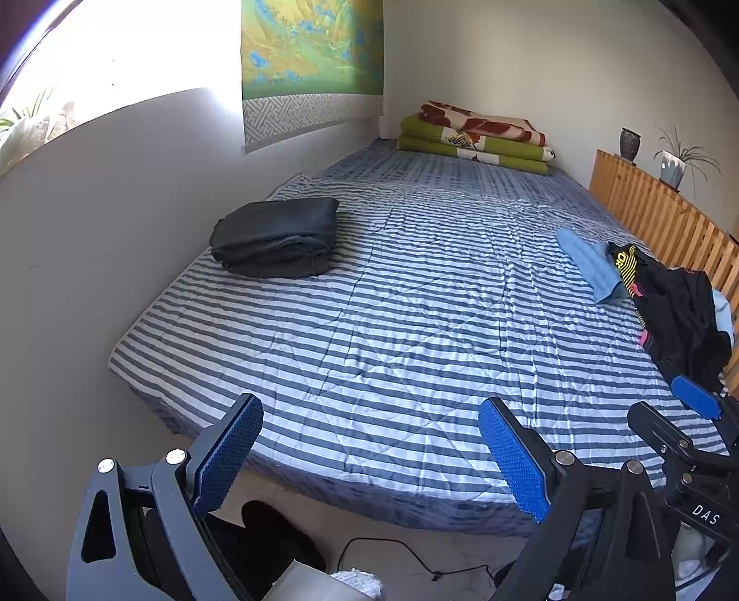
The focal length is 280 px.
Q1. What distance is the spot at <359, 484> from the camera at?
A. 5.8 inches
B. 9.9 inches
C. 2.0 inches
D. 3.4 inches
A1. B

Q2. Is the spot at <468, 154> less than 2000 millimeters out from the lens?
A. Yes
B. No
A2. A

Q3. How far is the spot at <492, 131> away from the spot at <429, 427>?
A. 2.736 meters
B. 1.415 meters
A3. B

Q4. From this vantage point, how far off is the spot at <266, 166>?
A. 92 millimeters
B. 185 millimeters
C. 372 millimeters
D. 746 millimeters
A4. D

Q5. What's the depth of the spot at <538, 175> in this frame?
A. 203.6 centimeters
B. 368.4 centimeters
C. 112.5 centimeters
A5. C

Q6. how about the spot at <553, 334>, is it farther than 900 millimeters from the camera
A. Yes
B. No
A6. B

